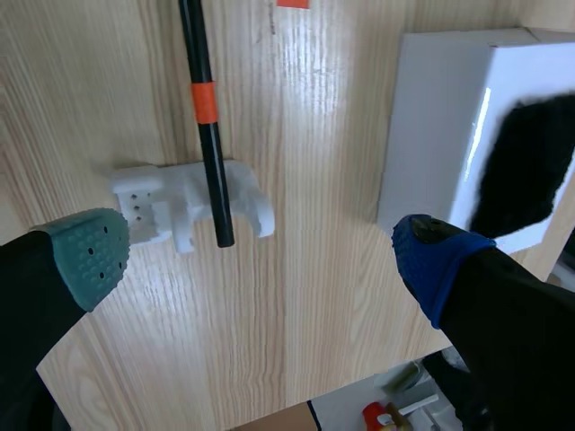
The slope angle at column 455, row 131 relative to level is 90°.
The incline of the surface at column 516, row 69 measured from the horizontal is 1°.
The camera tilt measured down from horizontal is 53°.
